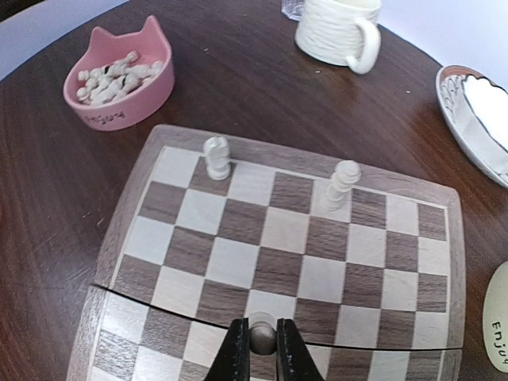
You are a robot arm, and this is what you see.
What's the actual width across the pale pawn seen at 216,147 (millimetres)? Format: JSON
=> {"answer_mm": 16}
Which object lies further away from the lens, the pink bowl seen at 106,48 or the checkered wooden chessboard seen at 129,340? Format: JSON
=> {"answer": "pink bowl"}
Find the distance between the pale pawn seen at 216,147 and the camera. (Unit: millimetres) Format: JSON
=> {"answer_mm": 170}
